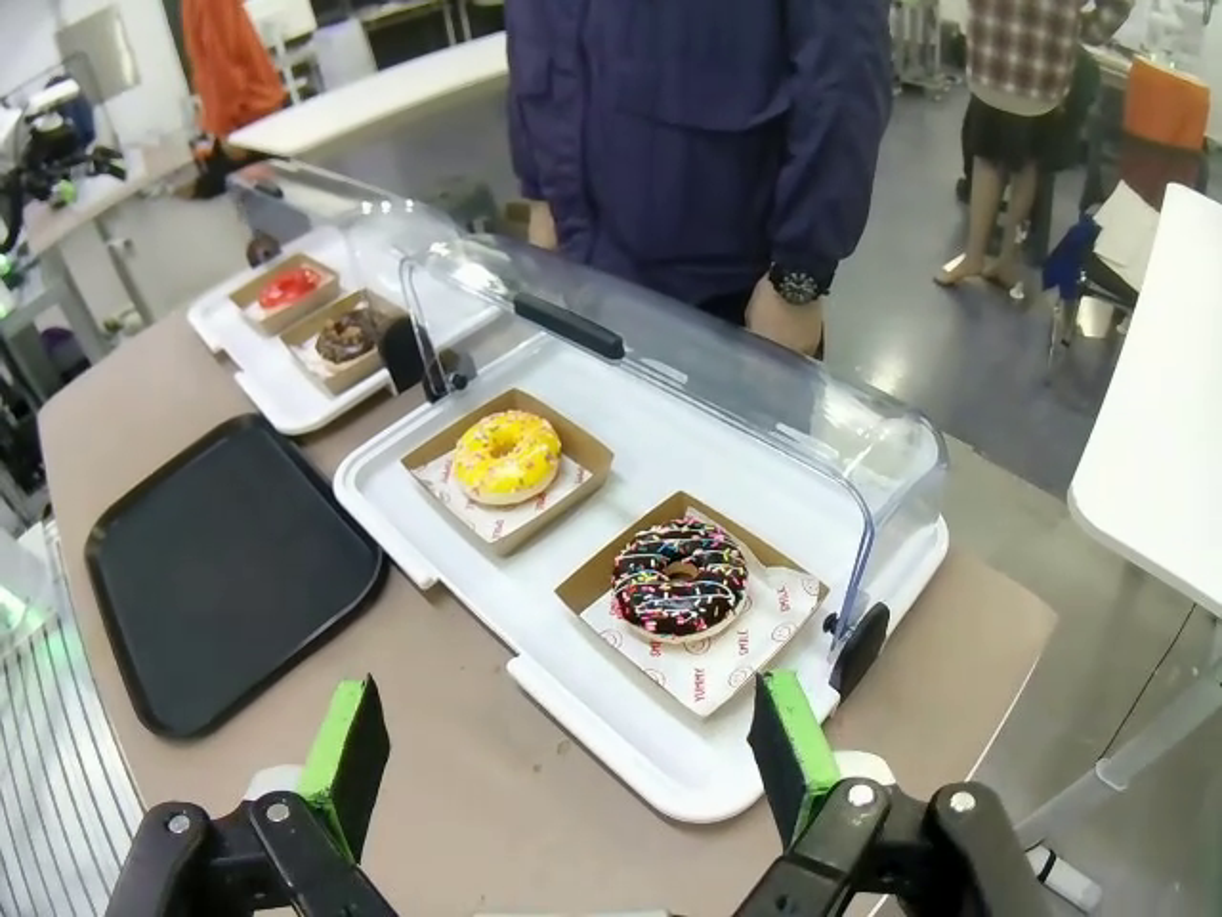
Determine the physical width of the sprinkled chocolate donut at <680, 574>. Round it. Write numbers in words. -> Nine centimetres.
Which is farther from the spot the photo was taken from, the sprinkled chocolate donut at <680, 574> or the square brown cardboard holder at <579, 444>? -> The square brown cardboard holder.
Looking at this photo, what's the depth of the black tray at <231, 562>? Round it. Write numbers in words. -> Fifty-six centimetres.
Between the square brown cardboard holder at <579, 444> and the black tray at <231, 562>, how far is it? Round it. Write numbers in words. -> Thirty-four centimetres.
